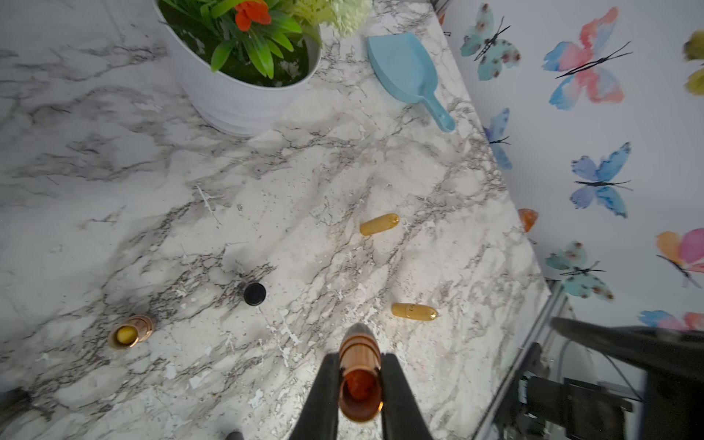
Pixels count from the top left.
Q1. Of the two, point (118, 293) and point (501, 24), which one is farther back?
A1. Point (501, 24)

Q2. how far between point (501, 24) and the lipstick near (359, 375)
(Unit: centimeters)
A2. About 73.2 centimetres

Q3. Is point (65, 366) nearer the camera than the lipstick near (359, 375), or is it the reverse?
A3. The lipstick near (359, 375)

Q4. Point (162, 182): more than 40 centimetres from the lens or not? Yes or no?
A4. No

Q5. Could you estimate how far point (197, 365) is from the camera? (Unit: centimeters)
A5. About 23.4 centimetres

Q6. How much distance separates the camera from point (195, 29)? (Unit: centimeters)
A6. About 17.6 centimetres

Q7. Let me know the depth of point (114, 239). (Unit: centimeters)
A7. About 21.9 centimetres

